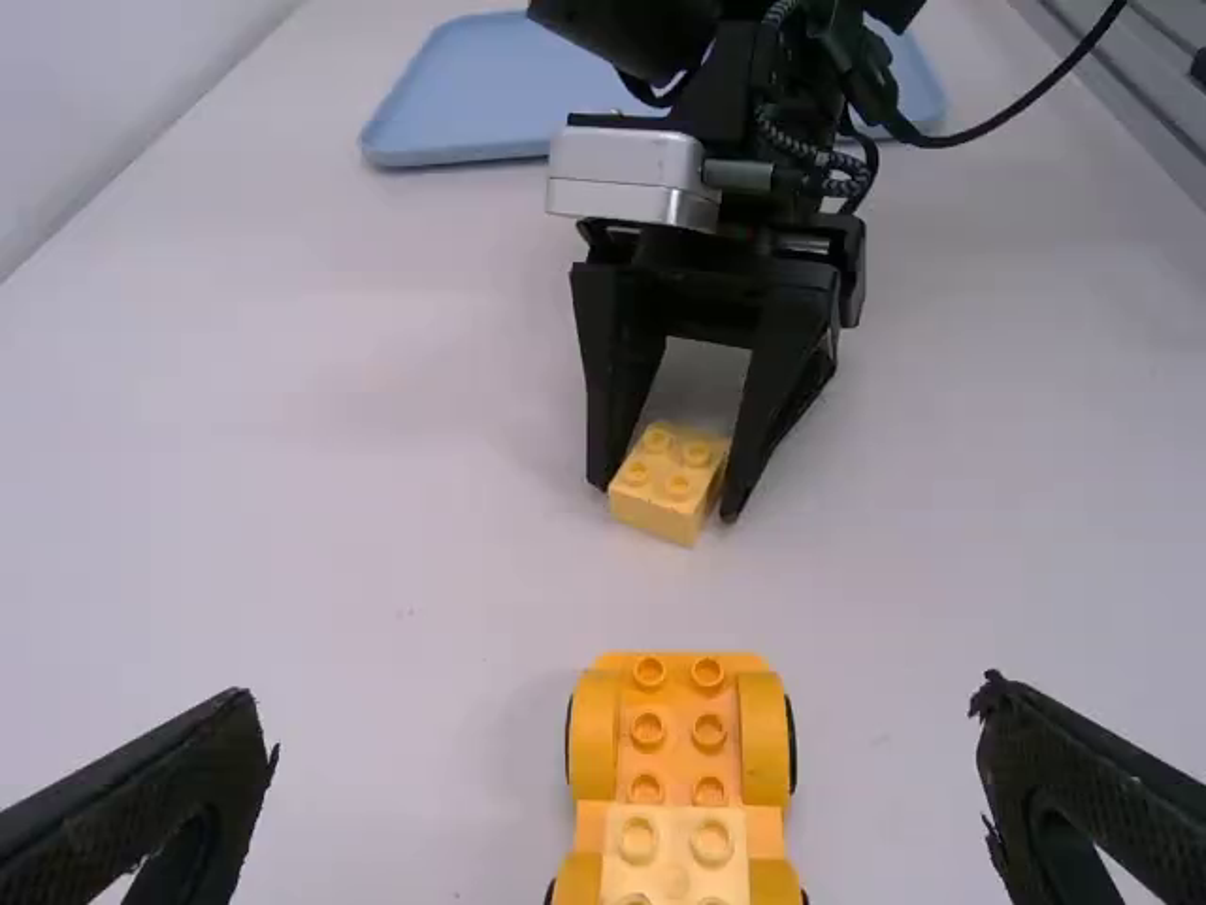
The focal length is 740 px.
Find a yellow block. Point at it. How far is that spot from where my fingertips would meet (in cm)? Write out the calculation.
Where the fingertips would meet: pixel (622, 726), depth ≈ 9.5 cm
Yellow block: pixel (668, 856), depth ≈ 16.0 cm
Forward = object depth − fingertip depth = 16.0 − 9.5 = 6.5 cm
Right of the fingertips ≈ 1.0 cm
Down from the fingertips ≈ 5.3 cm
Distance = √(forward² + right² + down²) = √(6.5² + 1.0² + 5.3²) = 8.4 cm
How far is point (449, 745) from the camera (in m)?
0.221
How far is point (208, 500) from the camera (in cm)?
29.9
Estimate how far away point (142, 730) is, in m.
0.234
